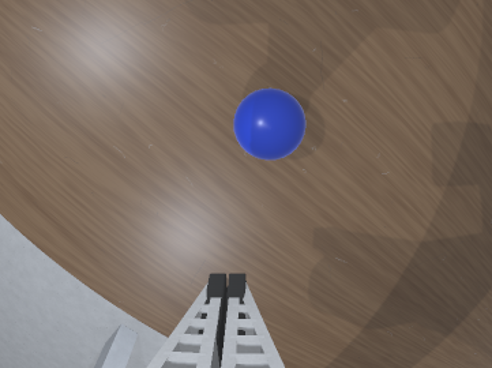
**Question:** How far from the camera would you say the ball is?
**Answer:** 15.0 centimeters

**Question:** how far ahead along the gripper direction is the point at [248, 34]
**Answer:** 9.2 centimeters

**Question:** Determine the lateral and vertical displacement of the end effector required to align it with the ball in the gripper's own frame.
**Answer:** right by 1.8 centimeters and up by 5.5 centimeters

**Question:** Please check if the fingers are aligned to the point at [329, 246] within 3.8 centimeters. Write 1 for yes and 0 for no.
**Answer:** 0

